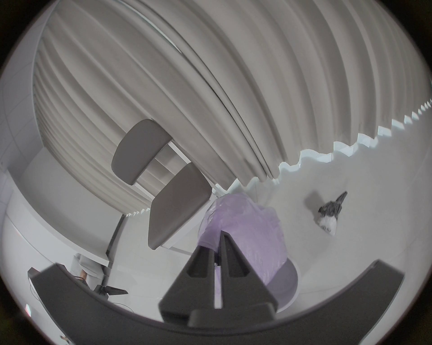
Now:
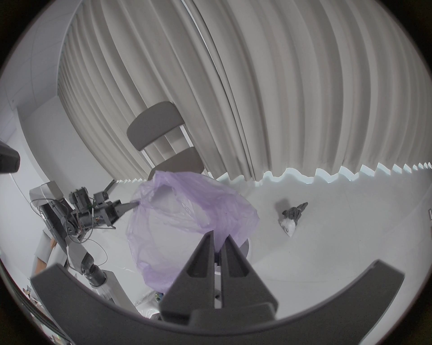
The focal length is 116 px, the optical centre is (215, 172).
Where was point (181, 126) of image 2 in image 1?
[170, 143]
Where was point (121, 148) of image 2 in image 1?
[119, 183]
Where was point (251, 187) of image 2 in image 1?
[270, 189]
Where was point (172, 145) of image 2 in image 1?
[167, 166]
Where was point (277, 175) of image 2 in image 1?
[294, 163]
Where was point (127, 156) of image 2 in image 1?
[127, 189]
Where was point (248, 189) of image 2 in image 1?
[268, 192]
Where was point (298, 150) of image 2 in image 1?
[312, 131]
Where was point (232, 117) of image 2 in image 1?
[227, 114]
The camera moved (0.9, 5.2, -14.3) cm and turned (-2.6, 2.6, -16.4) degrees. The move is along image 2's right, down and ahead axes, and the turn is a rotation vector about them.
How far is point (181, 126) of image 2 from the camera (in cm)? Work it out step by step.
Same point in image 1: (170, 143)
Lens distortion: small
With the camera's turn undone = (170, 143) rotated by (2.6, -2.6, 16.4) degrees = (174, 124)
Shift in x = 174 - 181 = -7 px, too small to triangulate
Depth by eye ~ 76.5 cm
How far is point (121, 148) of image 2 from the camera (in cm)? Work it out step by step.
Same point in image 1: (119, 183)
Lens distortion: too large to triangulate
Depth by eye ~ 132.5 cm
